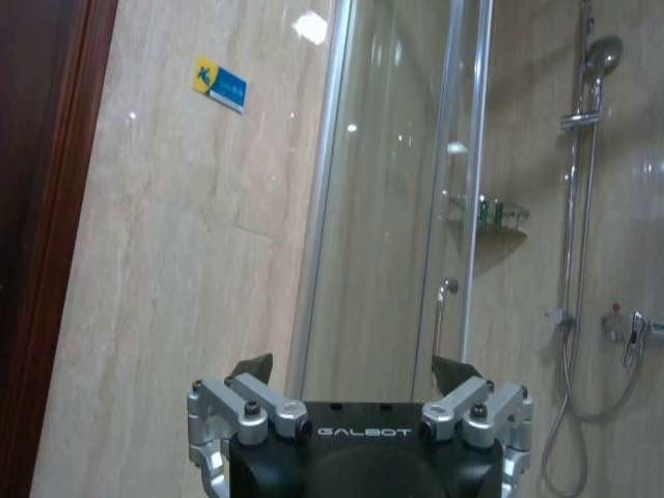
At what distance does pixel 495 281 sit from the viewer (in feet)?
4.310

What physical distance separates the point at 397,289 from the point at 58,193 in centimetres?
62.5

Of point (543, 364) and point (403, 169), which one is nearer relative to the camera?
point (403, 169)

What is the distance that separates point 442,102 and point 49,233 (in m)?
0.730

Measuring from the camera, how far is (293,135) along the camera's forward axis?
87.8 cm

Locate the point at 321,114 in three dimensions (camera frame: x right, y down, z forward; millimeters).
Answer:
(-42, -286, 929)

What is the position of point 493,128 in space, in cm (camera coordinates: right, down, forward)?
(64.7, -38.7, 138.7)

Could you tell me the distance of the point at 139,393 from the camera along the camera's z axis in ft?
2.207

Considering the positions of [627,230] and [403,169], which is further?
[627,230]

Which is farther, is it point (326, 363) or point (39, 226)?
point (326, 363)

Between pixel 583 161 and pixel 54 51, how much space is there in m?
1.443

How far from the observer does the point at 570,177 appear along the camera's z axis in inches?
45.12

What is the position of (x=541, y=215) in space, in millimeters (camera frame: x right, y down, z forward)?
(737, -102, 1210)

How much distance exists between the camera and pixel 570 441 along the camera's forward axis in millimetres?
1046

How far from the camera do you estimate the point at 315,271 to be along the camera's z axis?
881mm

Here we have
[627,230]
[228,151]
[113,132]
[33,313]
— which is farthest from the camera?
[627,230]

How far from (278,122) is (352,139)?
7.51 inches

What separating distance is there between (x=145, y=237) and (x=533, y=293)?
47.54 inches

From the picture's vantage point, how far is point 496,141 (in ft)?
4.552

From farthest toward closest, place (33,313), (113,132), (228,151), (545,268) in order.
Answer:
(545,268) > (228,151) > (113,132) > (33,313)

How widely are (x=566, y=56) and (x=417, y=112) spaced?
87.6 centimetres

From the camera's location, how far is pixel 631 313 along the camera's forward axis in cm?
97.2

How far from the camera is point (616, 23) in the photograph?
3.635 feet
